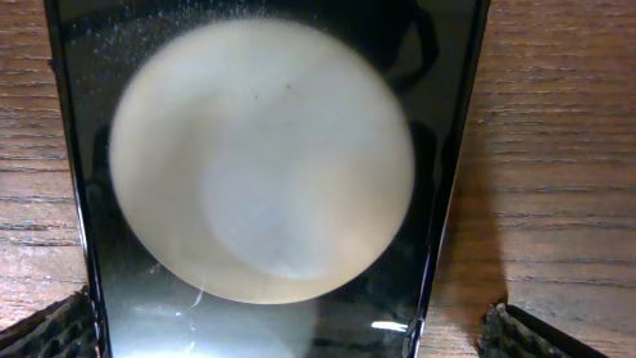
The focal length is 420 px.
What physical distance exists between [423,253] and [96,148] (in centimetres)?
7.2

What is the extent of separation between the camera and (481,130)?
0.273 ft

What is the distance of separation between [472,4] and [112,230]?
85 millimetres

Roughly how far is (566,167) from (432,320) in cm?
4.4

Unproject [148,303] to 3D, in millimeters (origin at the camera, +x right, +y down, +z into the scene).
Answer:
(-40, 29, 96)

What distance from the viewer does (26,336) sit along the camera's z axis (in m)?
0.07

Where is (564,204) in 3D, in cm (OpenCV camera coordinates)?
(5.2, 0.5, 8.9)

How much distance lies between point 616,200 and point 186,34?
9.3cm

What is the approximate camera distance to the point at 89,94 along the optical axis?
0.254 feet

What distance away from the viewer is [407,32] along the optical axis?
0.252 ft

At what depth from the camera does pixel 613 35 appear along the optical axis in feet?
0.26

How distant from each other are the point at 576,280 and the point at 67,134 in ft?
0.37

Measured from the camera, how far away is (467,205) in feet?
0.29

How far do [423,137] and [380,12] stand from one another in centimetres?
2.6

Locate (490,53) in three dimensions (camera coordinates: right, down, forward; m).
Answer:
(0.032, -0.023, 0.078)

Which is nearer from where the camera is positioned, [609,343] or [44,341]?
[44,341]

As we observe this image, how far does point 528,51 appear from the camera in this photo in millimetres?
78

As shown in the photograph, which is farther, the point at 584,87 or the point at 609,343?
the point at 609,343

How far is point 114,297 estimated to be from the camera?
0.09 meters

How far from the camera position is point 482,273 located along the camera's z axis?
9.5 centimetres
